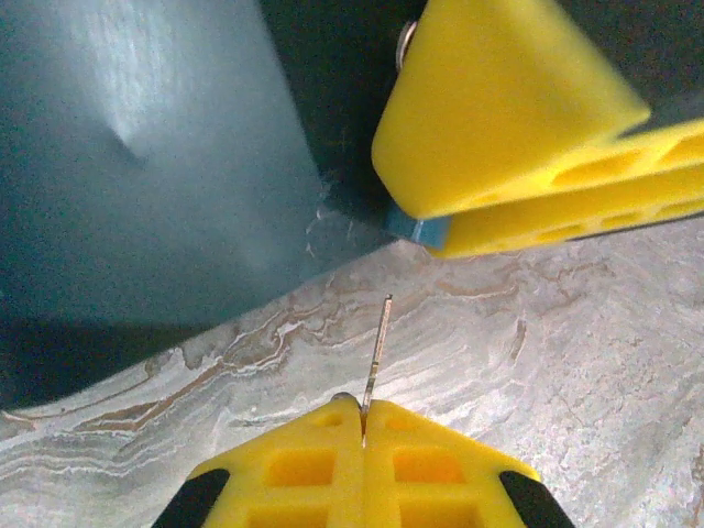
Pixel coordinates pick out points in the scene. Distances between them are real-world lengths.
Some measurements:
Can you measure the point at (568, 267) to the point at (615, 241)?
roughly 6.4 centimetres
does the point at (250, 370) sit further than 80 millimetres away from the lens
yes
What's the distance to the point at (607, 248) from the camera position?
roughly 28.3 centimetres
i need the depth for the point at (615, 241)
roughly 29.0 centimetres
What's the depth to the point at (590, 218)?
roughly 7.7 centimetres
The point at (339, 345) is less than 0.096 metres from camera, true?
no
